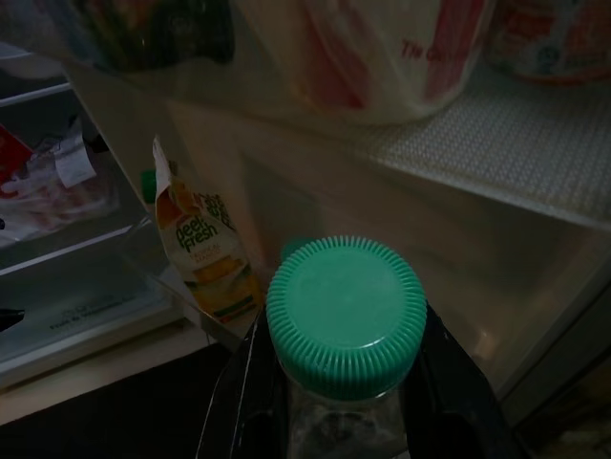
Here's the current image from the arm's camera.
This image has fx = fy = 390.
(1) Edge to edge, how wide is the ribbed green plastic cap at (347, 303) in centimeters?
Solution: 2.8 cm.
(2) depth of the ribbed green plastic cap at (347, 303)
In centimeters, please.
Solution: 7.0 cm.
